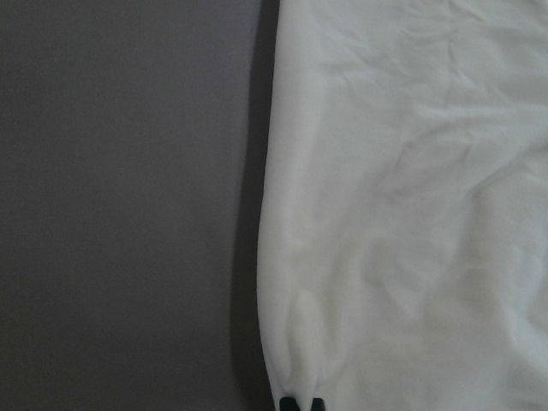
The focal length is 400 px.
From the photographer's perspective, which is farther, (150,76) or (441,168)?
(441,168)

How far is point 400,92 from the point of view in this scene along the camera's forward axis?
7.37 inches

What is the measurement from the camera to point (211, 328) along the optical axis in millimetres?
157

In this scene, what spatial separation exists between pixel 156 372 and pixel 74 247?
2.19 inches

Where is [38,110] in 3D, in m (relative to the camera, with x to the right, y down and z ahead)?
(-0.089, -0.037, 0.150)

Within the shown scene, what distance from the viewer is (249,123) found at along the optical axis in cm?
17.4

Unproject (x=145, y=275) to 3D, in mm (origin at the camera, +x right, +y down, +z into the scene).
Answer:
(-49, 26, 153)

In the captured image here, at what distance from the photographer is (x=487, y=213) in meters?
0.188

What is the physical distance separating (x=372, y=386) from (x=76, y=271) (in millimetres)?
126

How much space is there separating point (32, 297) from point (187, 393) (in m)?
0.066

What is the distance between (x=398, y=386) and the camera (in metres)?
0.168

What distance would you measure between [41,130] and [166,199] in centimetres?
5.2

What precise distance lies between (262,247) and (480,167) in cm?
11.3

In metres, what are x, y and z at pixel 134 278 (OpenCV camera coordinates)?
(-0.053, 0.027, 0.151)

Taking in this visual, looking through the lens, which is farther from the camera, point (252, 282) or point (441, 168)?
point (441, 168)

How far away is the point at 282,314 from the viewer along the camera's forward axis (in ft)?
0.509

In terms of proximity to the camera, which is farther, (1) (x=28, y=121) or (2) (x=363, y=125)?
(2) (x=363, y=125)

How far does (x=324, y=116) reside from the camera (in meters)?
0.175

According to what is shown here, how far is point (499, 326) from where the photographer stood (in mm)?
180

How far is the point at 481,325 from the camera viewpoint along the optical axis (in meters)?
0.179

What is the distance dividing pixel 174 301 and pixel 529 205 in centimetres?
17.3
